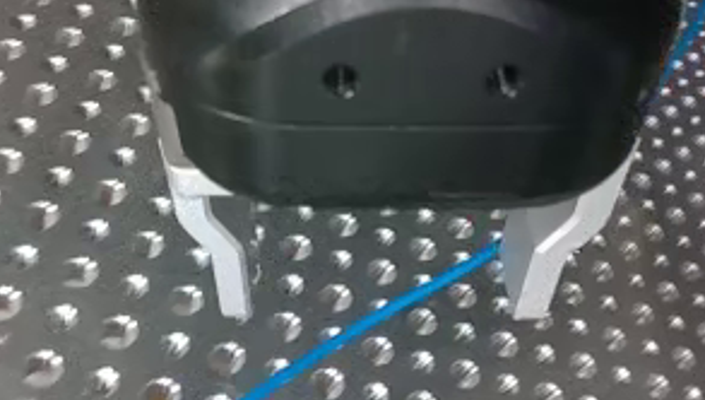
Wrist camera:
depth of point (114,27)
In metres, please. Point (114,27) sits about 0.25 metres away.
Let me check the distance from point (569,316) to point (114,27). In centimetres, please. Around 18 centimetres, point to point.
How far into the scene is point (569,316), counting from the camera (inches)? It's roughly 10 inches from the lens.
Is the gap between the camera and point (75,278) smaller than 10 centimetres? No.
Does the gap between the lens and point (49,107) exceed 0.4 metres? No.
